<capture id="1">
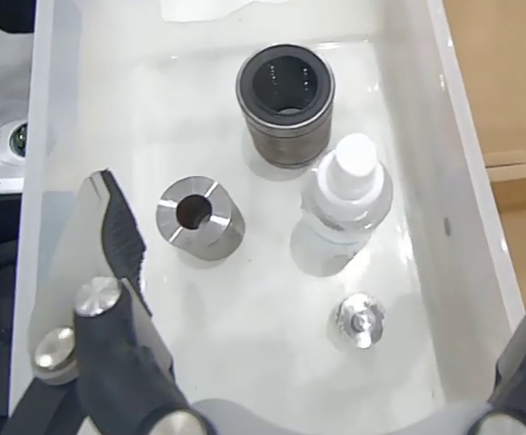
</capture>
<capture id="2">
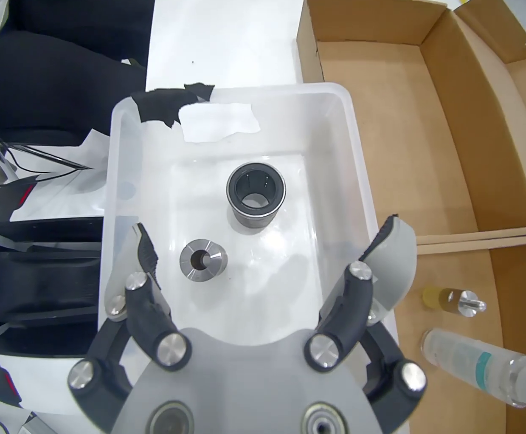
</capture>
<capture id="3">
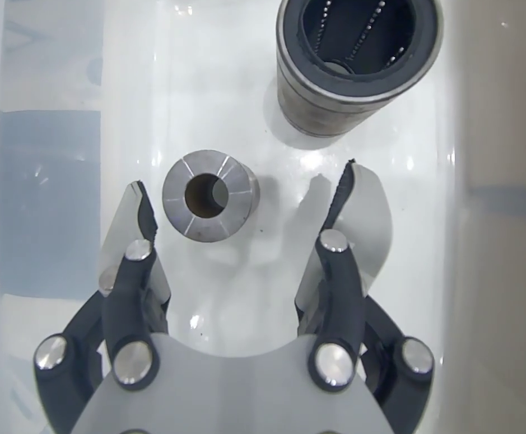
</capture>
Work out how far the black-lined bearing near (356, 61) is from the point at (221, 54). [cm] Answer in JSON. {"result_cm": 7.7}
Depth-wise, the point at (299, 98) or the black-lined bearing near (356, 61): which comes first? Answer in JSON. {"result": "point at (299, 98)"}
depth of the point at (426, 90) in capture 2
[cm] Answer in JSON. {"result_cm": 27.7}
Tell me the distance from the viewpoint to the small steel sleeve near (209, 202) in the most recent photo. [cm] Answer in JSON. {"result_cm": 11.7}
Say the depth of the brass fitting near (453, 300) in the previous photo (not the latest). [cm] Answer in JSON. {"result_cm": 18.7}
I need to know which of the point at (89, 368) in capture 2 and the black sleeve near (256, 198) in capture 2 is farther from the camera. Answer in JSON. {"result": "black sleeve near (256, 198) in capture 2"}
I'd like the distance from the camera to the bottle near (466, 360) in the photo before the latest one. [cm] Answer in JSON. {"result_cm": 16.0}
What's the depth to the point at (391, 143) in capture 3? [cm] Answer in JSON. {"result_cm": 14.5}
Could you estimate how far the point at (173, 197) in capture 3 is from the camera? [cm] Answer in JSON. {"result_cm": 10.8}
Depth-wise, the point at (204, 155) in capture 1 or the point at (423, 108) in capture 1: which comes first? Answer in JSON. {"result": "point at (423, 108) in capture 1"}
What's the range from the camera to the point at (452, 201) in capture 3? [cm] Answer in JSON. {"result_cm": 14.5}
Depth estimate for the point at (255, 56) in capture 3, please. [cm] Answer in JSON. {"result_cm": 14.4}
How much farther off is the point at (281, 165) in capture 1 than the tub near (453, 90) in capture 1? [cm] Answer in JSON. {"result_cm": 9.6}
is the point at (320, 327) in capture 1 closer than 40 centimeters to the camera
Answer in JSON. {"result": true}
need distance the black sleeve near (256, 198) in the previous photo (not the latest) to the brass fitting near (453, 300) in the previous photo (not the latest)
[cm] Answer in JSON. {"result_cm": 22.5}
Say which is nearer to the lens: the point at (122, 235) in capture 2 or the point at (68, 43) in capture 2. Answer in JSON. {"result": "point at (122, 235) in capture 2"}
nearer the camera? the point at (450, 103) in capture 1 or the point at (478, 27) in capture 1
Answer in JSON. {"result": "point at (450, 103) in capture 1"}
